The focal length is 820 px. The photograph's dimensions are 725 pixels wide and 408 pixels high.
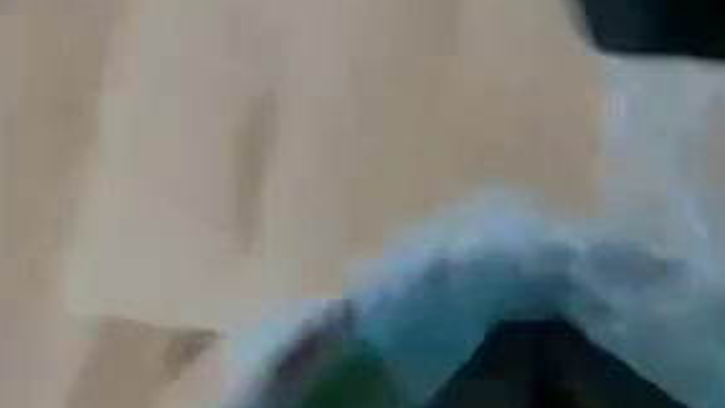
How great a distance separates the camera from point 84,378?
197 mm

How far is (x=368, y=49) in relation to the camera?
20.9 cm

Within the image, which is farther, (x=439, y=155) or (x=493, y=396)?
(x=439, y=155)

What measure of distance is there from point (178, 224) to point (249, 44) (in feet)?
0.158

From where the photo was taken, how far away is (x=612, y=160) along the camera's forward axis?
0.197m

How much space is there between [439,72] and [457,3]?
0.019 metres

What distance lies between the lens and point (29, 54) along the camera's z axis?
216mm

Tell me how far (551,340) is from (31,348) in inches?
5.63

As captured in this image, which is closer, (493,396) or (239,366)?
(493,396)

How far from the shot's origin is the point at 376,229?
19.9 cm

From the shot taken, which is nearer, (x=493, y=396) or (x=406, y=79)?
(x=493, y=396)

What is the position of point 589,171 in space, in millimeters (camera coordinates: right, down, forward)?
(56, -8, 197)

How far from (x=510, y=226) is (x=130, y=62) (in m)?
0.103

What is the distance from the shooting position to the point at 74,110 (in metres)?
0.212

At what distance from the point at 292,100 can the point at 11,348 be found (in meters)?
0.088

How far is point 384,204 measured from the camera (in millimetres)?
200

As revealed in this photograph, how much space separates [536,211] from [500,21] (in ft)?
0.164

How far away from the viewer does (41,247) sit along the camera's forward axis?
0.205m

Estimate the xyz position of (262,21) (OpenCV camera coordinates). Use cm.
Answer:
(-2.4, -4.6, 21.3)

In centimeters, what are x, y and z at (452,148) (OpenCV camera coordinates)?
(2.3, -1.4, 20.1)

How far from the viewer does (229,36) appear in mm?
213
